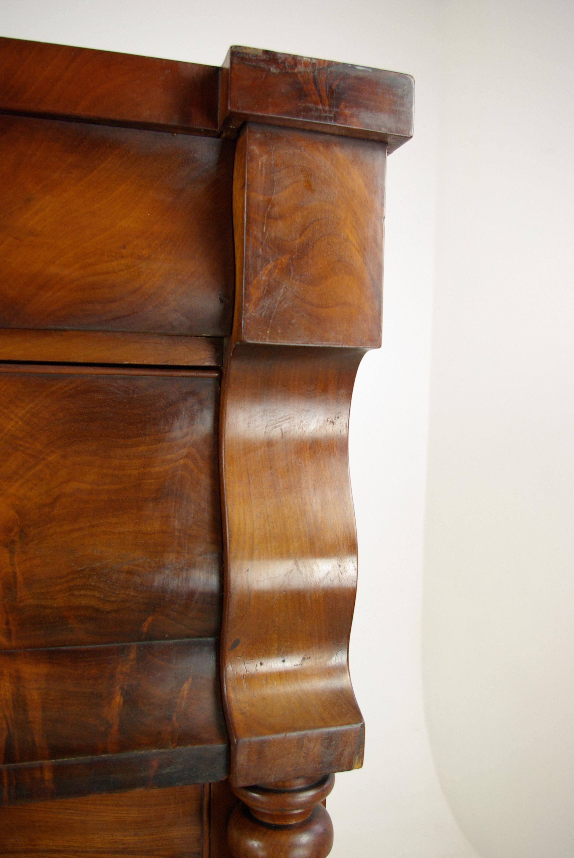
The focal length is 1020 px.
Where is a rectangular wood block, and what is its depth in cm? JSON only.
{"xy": [309, 237], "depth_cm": 72.4}
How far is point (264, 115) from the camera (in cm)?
69.7
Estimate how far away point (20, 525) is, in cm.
73.2
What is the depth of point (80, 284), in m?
0.720
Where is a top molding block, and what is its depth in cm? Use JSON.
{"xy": [315, 96], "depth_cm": 70.7}
